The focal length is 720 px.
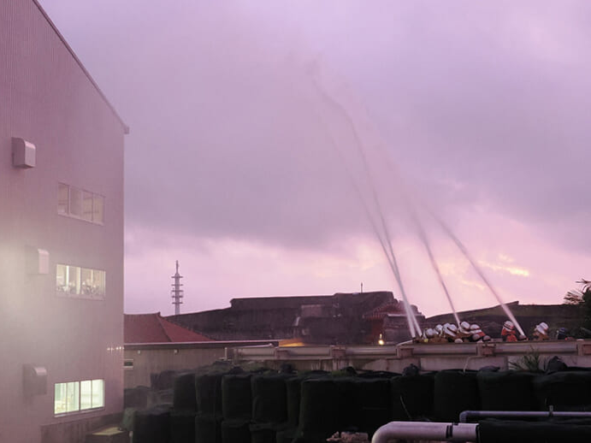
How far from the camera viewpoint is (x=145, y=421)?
1033 inches

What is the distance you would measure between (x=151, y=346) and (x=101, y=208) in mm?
11105

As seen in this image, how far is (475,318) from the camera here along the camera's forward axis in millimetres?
45342

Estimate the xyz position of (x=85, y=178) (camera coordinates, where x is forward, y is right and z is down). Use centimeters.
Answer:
(3634, -1054, -217)

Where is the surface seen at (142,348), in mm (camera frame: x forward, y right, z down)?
(44966, -9530, 7906)

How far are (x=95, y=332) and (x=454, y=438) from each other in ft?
112

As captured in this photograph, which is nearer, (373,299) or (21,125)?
(21,125)

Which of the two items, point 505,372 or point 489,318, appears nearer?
point 505,372

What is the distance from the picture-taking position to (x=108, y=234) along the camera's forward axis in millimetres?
37998

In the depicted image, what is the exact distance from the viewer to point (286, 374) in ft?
73.6

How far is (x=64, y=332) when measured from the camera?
110ft

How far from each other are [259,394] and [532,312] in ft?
87.8

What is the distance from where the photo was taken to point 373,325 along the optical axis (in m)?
62.1

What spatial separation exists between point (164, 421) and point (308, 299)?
4082 cm

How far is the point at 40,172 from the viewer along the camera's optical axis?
32816 mm

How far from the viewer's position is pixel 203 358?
44.4 m

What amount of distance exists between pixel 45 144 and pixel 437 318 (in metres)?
30.3

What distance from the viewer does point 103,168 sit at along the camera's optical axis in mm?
37999

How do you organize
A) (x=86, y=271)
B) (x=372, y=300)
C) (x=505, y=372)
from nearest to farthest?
(x=505, y=372) → (x=86, y=271) → (x=372, y=300)

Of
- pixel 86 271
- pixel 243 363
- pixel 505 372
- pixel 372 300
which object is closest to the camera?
pixel 505 372

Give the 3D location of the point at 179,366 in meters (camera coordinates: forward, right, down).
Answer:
(44.49, -7.17, 8.93)

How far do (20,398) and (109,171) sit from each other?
13310mm

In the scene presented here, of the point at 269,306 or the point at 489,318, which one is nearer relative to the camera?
the point at 489,318
